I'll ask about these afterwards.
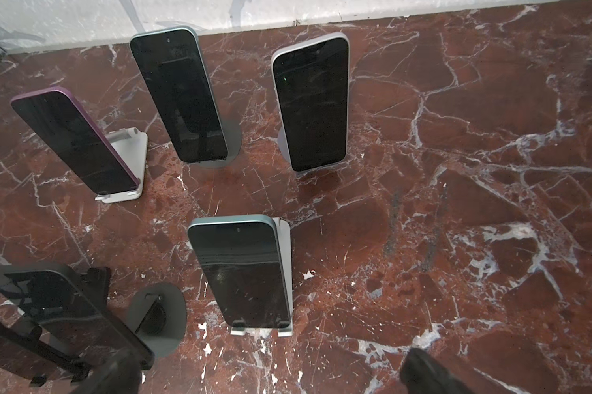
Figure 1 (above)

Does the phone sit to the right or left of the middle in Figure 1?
left
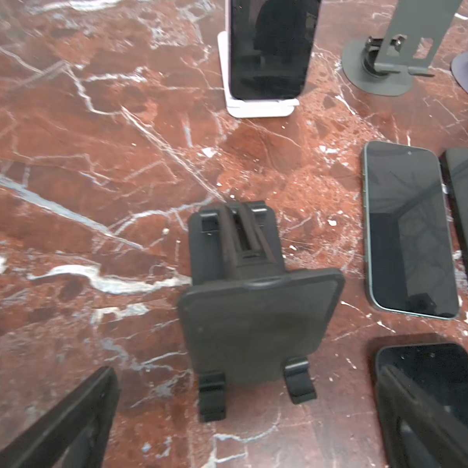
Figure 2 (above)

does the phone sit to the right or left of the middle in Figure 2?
right
